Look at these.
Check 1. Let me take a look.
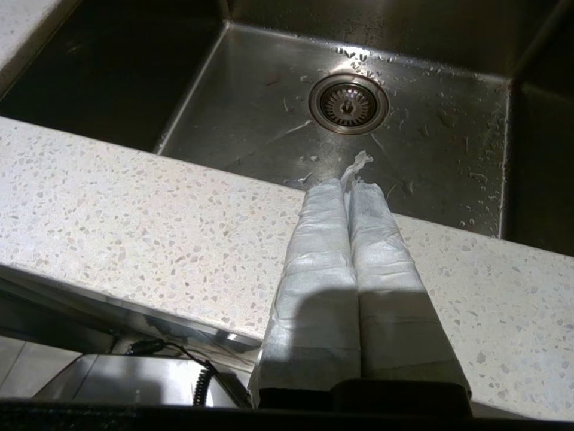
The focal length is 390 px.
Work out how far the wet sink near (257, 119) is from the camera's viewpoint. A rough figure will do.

22 inches.

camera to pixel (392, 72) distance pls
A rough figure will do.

23 inches.

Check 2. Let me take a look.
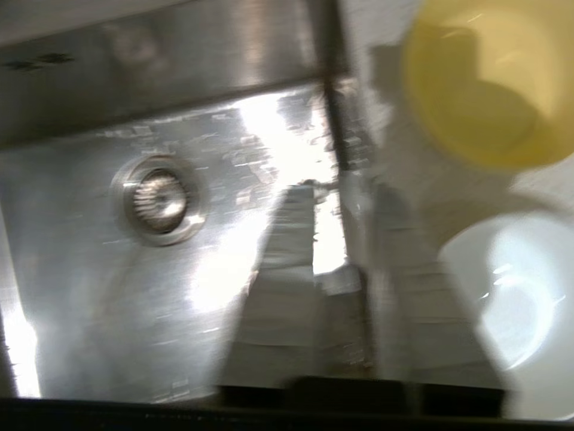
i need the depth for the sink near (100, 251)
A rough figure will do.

21 inches.

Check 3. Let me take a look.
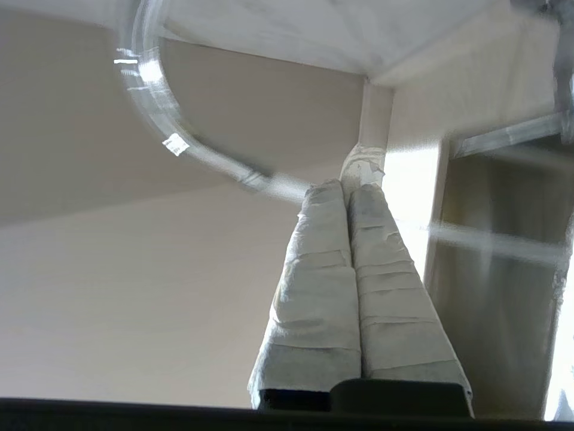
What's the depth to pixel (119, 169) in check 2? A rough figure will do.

20 inches.

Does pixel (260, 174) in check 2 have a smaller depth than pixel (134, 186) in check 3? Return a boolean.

True

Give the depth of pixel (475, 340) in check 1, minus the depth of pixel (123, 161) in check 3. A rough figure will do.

-14 inches.

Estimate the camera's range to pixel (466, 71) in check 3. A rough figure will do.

19 inches.

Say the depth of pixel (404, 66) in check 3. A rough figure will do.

21 inches.

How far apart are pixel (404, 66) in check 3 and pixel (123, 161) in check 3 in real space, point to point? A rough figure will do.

17 inches.

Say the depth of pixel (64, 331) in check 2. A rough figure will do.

21 inches.

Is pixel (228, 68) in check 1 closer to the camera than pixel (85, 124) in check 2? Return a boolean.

False

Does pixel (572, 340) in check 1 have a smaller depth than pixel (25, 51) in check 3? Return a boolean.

True

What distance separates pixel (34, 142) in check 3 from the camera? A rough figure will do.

22 inches.

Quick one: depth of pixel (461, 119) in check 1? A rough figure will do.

22 inches.

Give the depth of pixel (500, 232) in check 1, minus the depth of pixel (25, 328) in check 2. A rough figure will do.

-3 inches.

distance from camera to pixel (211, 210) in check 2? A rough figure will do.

20 inches.

